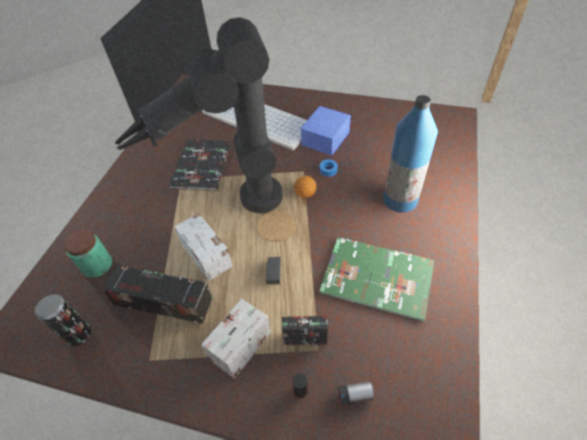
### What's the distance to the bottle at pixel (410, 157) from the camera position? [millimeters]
929

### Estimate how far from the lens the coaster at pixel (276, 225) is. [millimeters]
1060

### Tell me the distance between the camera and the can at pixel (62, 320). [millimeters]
807

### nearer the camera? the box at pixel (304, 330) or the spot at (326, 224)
box at pixel (304, 330)

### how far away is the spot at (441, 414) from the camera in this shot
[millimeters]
767

